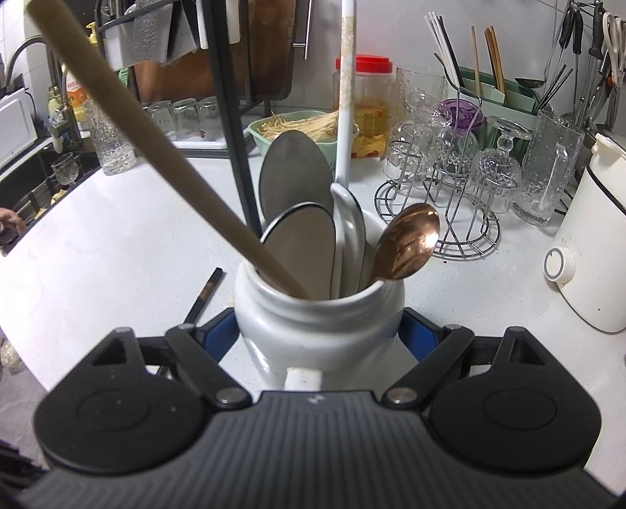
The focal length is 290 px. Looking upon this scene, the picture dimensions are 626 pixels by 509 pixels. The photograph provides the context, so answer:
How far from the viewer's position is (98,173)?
1.517 feet

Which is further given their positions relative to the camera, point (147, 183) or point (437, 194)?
point (147, 183)

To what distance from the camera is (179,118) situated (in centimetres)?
48.3

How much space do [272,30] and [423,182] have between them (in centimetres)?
35.8

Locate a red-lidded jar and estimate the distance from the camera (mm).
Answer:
(367, 105), 419 mm

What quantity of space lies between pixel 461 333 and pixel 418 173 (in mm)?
307

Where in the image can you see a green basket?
[261, 141]

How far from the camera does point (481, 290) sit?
0.841 ft

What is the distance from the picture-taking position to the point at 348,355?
0.099 m

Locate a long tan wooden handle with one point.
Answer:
(156,156)

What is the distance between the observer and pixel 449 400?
1.95 inches

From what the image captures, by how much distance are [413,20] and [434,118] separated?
0.250 m

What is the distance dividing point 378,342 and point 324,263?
0.122 ft

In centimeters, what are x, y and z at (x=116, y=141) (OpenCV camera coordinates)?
(-37.3, -18.4, 42.4)

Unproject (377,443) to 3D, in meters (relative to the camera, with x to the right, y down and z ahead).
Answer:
(0.011, 0.035, 0.041)

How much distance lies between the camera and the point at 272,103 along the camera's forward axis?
1.813 ft

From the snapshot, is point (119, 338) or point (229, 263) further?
point (229, 263)

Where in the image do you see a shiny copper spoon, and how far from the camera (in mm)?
(409, 243), 95 mm

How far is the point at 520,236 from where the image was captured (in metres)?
0.319

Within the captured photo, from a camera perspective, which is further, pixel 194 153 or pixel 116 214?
pixel 194 153

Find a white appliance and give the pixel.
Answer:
[587,243]

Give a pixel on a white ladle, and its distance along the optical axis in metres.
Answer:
[346, 117], 0.120 metres

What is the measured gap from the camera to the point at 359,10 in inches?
15.11
